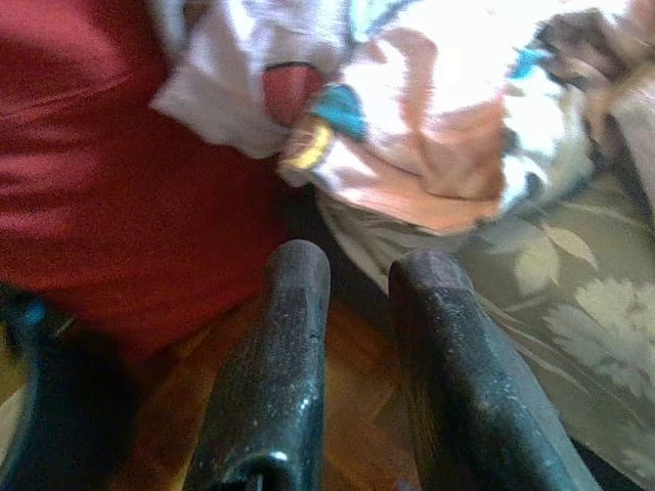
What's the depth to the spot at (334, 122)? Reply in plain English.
Somewhere near 0.315 m.
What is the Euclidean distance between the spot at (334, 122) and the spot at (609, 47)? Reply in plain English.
Roughly 0.192 m.
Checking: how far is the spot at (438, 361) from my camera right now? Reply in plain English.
Approximately 0.065 m.
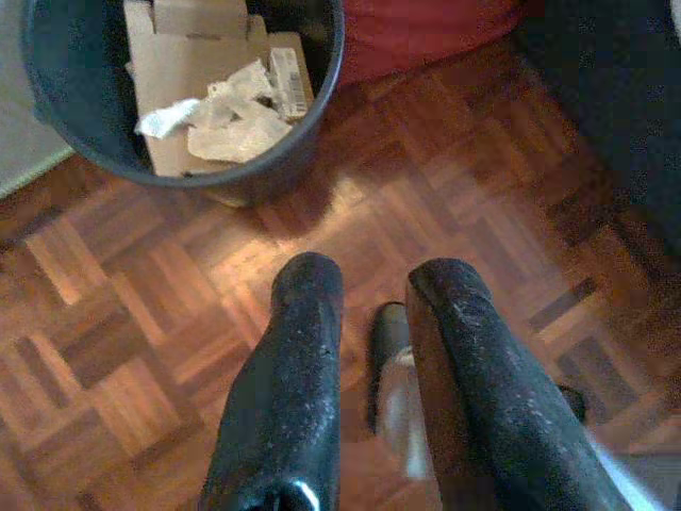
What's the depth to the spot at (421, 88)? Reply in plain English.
Somewhere near 0.679 m.
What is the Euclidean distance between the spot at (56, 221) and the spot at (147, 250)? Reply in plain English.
Roughly 0.154 m.
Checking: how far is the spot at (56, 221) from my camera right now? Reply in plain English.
Approximately 0.681 m.
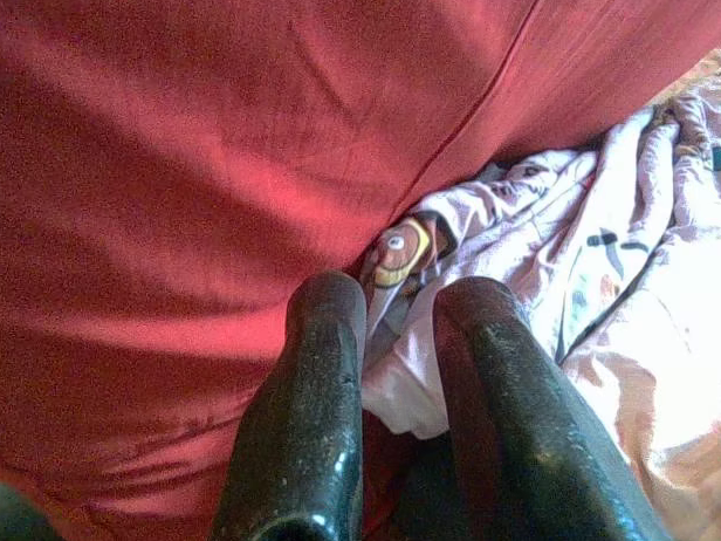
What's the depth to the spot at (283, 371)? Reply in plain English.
Somewhere near 0.068 m.
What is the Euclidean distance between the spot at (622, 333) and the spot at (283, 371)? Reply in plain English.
Roughly 0.404 m.
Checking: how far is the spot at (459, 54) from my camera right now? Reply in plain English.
Approximately 0.195 m.
